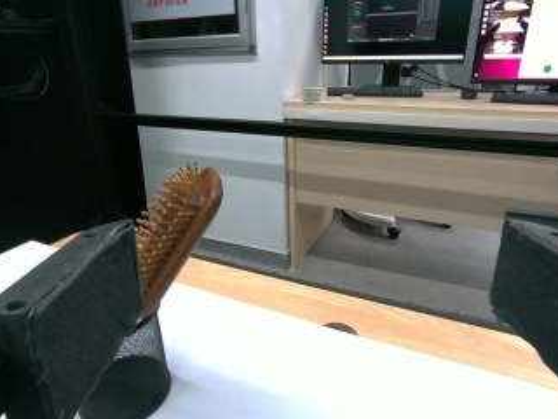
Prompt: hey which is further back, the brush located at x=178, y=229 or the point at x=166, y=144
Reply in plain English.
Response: The farther one is the point at x=166, y=144.

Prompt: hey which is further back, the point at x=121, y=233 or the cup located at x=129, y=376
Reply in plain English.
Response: The farther one is the cup located at x=129, y=376.

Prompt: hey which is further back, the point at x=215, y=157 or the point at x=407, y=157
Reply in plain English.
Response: The farther one is the point at x=215, y=157.

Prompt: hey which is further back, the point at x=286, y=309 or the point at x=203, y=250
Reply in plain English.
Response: The farther one is the point at x=203, y=250.

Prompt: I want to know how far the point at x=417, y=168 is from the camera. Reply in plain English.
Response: 1.34 m, roughly.

